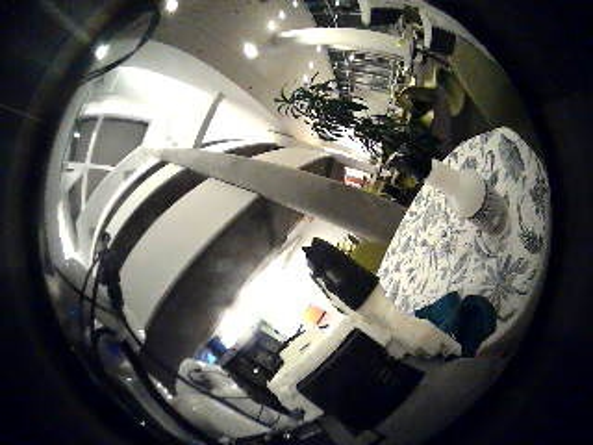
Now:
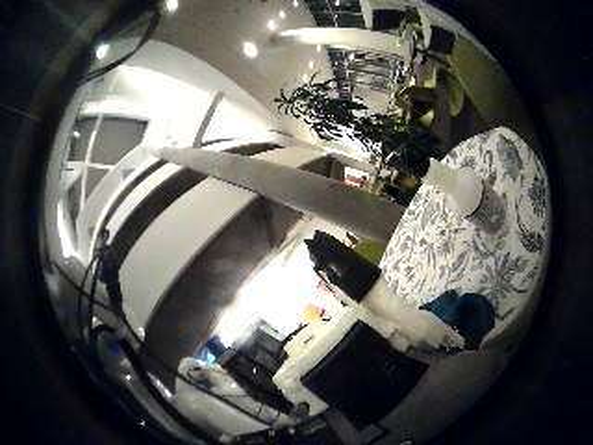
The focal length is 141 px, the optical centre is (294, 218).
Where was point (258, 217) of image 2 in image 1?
[258, 218]
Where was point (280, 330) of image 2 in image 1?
[281, 331]
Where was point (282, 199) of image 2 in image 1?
[283, 200]
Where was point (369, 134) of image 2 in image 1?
[370, 134]
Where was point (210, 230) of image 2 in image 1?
[210, 231]
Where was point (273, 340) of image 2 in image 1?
[273, 341]
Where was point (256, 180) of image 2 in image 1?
[256, 181]
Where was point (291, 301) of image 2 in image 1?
[292, 301]
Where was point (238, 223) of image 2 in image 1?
[238, 224]
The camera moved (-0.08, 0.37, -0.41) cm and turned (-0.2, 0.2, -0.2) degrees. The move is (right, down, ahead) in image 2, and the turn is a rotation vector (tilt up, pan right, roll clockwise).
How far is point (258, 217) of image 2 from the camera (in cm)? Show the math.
Same point in image 1: (258, 218)
Lens distortion: small
With the camera's turn undone = (258, 218) rotated by (0.2, -0.2, 0.2) degrees = (257, 217)
Shift in x = 257 - 258 = -1 px, too small to triangulate
Depth by eye ≈ 241.0 cm
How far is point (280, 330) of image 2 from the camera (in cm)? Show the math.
Same point in image 1: (281, 331)
Lens distortion: too large to triangulate
Depth by eye ≈ 383.2 cm
